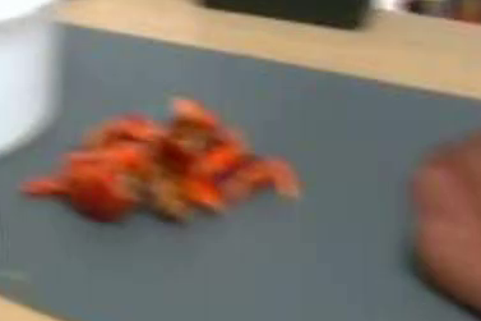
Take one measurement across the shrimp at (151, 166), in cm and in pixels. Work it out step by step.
True span ≈ 16.7 cm
Edge pixels: (32, 194), (246, 145)
Span in the image = √((246 - 32)² + (194 - 145)²) = 220 px
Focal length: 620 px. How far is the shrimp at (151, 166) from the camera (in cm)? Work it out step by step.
Depth = focal length × true span / span in the image = 620 × 16.7 / 220 = 47.1 cm
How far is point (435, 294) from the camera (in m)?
0.368
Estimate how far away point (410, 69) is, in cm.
67.0
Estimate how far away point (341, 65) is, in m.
0.674
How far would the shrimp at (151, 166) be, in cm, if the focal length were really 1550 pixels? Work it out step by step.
Depth = focal length × true span / span in the image = 1550 × 16.7 / 220 = 117.7 cm
